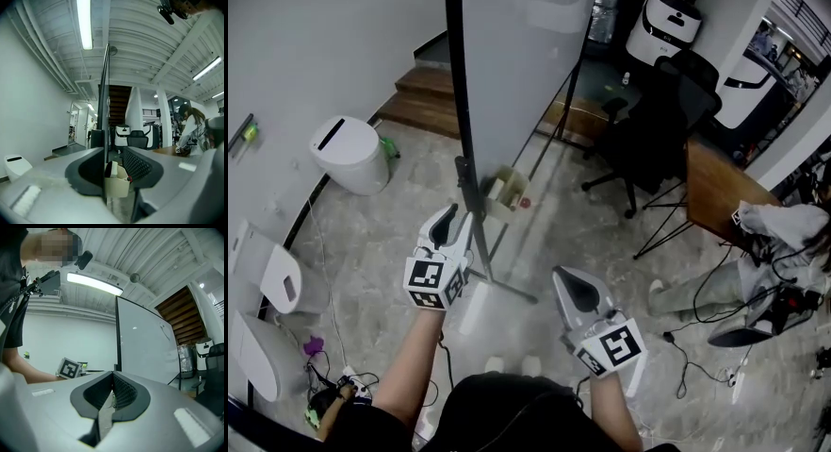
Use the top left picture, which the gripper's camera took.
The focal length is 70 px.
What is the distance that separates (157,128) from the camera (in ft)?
6.69

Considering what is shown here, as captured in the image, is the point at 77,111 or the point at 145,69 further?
the point at 77,111

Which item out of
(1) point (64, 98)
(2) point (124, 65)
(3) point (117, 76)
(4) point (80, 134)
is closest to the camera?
(2) point (124, 65)

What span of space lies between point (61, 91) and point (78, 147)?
7.871 ft

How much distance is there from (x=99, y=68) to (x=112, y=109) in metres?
1.75

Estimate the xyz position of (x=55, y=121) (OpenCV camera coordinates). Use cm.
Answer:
(-186.0, 30.8, 178.6)

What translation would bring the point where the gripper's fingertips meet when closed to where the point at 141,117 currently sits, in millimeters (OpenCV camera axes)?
(888, 124, 1790)

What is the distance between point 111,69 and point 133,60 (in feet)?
2.18

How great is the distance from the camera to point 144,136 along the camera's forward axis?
137.8 cm

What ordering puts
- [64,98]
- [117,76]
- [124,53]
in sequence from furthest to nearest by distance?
[64,98] > [117,76] > [124,53]

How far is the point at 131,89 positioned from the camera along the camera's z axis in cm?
236.0

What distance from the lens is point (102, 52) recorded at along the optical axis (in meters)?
1.21

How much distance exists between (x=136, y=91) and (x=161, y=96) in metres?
0.91

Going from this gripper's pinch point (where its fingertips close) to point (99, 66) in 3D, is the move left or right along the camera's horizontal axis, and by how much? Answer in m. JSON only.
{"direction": "left", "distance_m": 0.376}

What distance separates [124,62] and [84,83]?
1478 mm

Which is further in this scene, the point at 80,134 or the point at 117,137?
the point at 80,134

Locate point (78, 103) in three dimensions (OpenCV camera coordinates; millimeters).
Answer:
(-1833, -471, 3376)

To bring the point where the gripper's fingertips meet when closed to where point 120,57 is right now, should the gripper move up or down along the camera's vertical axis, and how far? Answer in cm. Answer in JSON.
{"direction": "up", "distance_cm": 142.3}

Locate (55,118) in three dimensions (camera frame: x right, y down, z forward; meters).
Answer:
(-1.858, 0.206, 1.791)

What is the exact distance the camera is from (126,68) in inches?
66.99

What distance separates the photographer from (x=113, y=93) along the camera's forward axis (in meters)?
2.50

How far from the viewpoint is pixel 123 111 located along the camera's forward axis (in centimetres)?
320.6

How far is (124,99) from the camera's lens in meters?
2.75

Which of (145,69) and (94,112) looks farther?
(94,112)

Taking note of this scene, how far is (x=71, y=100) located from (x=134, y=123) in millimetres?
2845

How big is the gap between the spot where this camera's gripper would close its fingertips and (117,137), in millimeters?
2380

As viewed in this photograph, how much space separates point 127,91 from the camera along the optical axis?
99.66 inches
